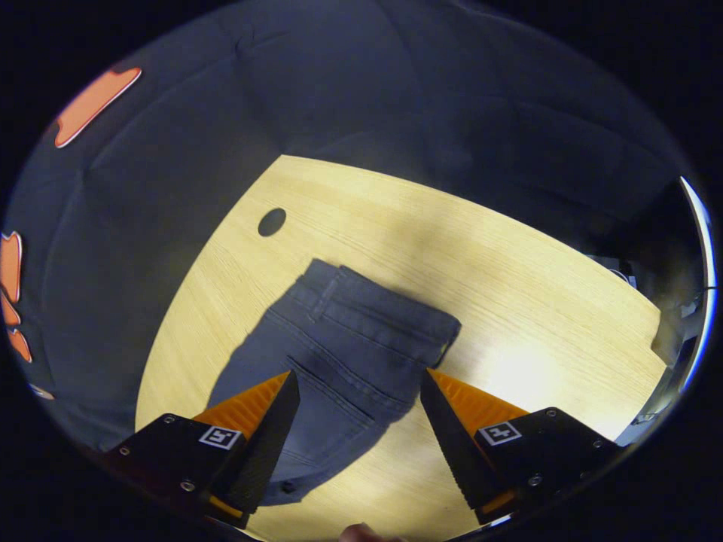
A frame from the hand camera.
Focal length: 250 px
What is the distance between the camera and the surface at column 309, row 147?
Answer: The camera is 405 millimeters from the surface at column 309, row 147.
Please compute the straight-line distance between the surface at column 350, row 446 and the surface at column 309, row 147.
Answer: Around 528 millimeters.
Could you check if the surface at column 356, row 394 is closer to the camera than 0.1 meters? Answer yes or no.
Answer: no
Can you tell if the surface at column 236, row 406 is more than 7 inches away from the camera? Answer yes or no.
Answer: no
